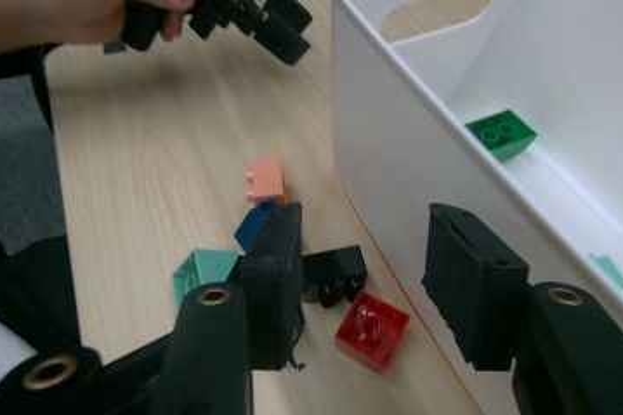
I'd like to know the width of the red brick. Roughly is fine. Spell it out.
Three centimetres

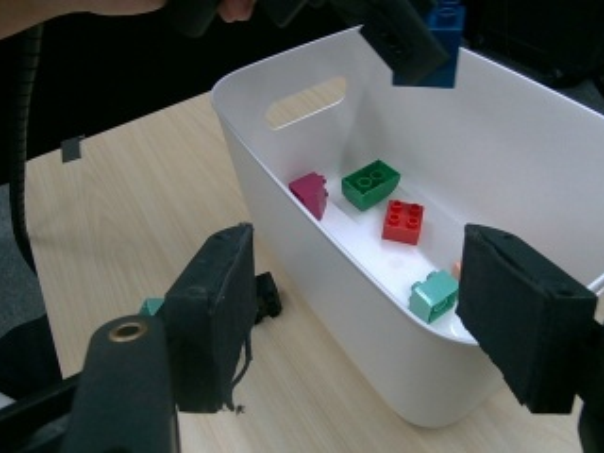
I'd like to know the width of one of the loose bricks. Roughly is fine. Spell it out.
Three centimetres

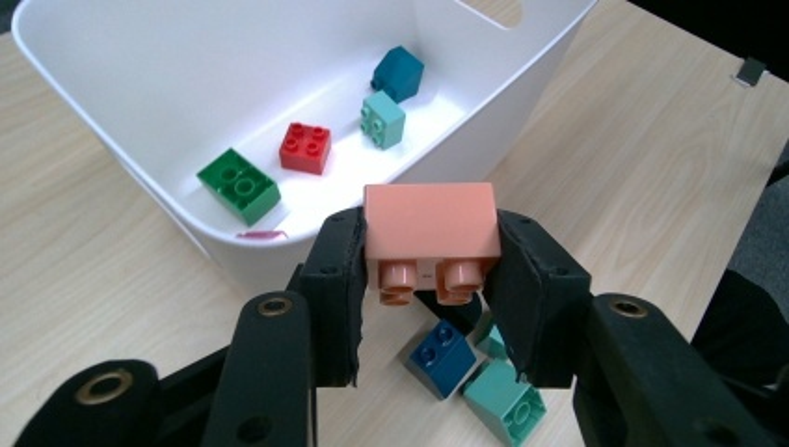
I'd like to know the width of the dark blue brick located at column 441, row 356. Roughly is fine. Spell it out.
Three centimetres

